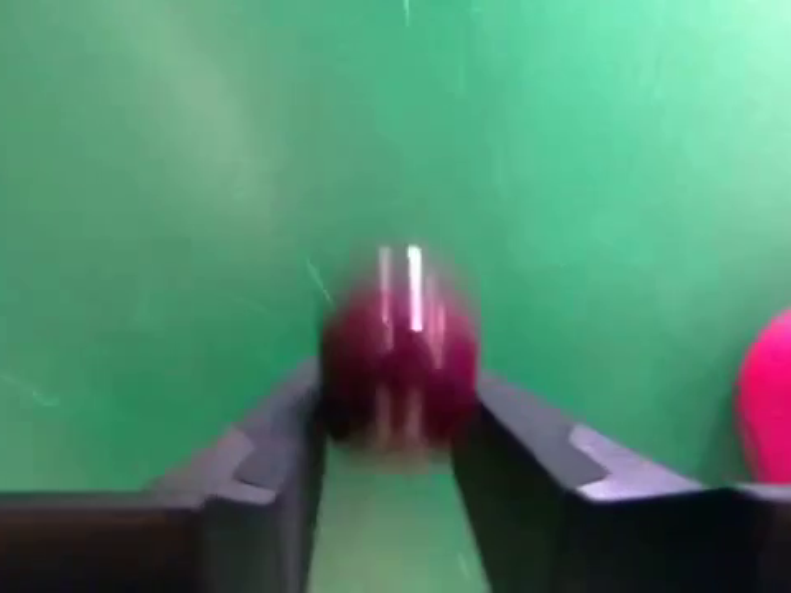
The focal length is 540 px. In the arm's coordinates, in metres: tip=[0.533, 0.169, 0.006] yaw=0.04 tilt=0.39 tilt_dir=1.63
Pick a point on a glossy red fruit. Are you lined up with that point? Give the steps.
Glossy red fruit: at (396, 346)
Going straight down, the gripper lands at: (400, 387)
Gap right in the picture ≈ -0.003 m
Gap up in the picture ≈ 0.009 m
Picture right, in the arm's axes = (cos(yaw), sin(yaw)) = (cos(0.04), sin(0.04)) = (0.999, 0.040)
Picture up, in the arm's axes = (-sin(yaw), cos(yaw)) = (-0.040, 0.999)
Move = gap right × picture right + gap up × picture up = -0.003 × (0.999, 0.040) + 0.009 × (-0.040, 0.999) = (-0.003, 0.009) m
Target = tip + move = (0.533, 0.169) + (-0.003, 0.009) = (0.530, 0.178) m
Distance to move = √((-0.003)² + 0.009²) = 0.009 m
Lined up (within 0.02 m)? 0.009 < 0.02, so yes
